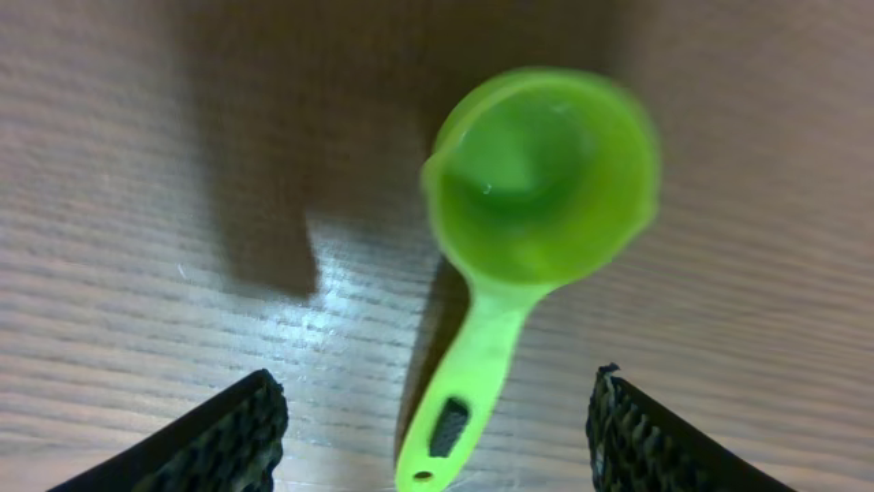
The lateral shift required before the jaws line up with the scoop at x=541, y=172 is one inch to the right.
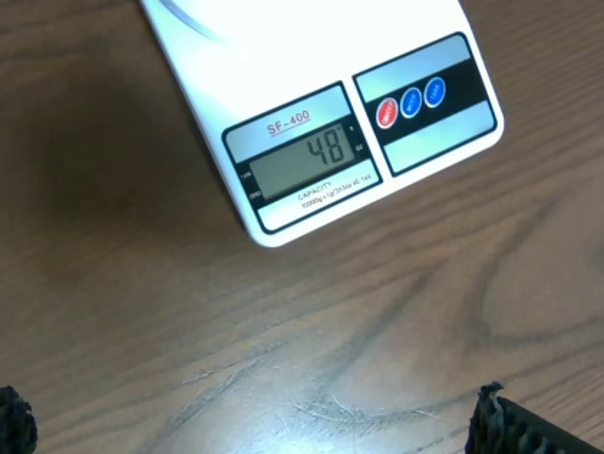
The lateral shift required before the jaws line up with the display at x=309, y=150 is one inch to the right.
